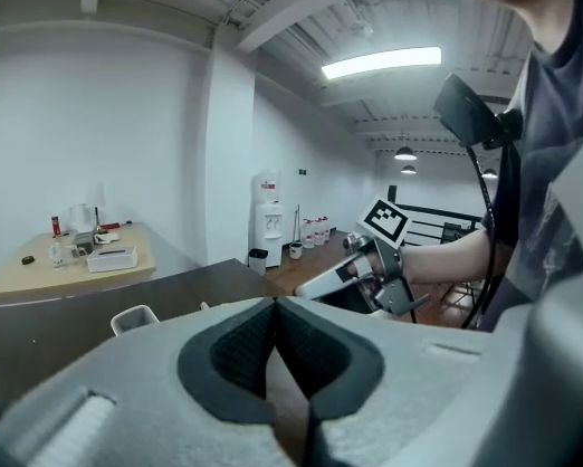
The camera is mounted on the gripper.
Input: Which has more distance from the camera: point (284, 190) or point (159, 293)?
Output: point (284, 190)
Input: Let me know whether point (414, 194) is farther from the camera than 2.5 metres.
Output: yes
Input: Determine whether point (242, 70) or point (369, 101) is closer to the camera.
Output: point (242, 70)
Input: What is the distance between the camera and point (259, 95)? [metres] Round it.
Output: 1.8
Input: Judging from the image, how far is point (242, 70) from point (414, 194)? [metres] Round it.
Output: 5.5
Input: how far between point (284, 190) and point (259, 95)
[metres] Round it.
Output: 1.5
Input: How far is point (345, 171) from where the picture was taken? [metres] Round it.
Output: 4.2
